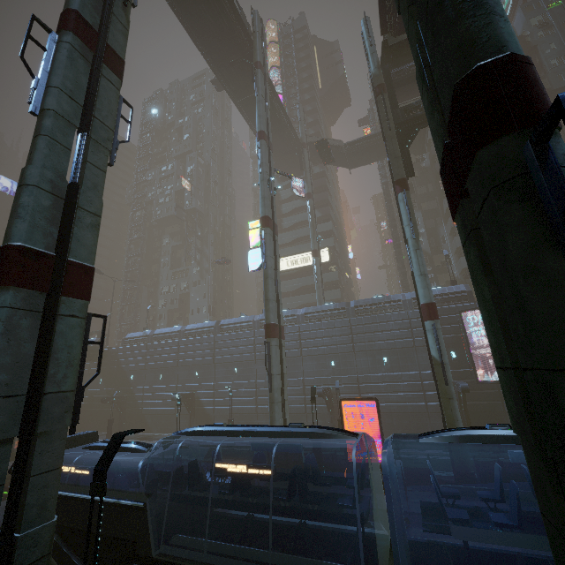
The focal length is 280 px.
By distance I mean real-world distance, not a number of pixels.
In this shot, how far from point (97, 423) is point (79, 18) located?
48537 mm

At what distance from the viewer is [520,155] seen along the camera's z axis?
310cm

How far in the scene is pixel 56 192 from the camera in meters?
8.20

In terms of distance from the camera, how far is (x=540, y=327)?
2.76m

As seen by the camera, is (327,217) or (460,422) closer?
(460,422)

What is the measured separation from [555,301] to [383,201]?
7219 centimetres

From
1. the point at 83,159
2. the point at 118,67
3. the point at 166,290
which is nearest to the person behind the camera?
the point at 83,159

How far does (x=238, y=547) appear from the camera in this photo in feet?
23.8

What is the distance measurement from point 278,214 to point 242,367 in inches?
1168

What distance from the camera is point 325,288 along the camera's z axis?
47000mm

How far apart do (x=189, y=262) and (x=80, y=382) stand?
6040 cm

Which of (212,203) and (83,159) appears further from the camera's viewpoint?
(212,203)

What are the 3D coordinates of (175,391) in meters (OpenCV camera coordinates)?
(-14.39, 14.63, 37.91)

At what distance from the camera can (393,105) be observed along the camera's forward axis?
23078 mm

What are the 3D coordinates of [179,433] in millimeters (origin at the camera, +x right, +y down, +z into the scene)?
(-3550, 5225, 9750)

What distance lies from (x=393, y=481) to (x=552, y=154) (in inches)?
300

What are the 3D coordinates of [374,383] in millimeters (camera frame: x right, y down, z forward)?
(9440, 10343, 28906)

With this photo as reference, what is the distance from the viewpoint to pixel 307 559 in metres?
6.61

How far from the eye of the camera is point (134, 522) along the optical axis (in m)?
8.34

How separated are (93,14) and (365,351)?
30.5 meters

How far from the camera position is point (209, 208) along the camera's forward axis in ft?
209

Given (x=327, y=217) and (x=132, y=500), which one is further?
(x=327, y=217)

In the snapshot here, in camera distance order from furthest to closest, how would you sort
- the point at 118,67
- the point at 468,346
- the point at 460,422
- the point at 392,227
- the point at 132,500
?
the point at 392,227
the point at 468,346
the point at 460,422
the point at 118,67
the point at 132,500
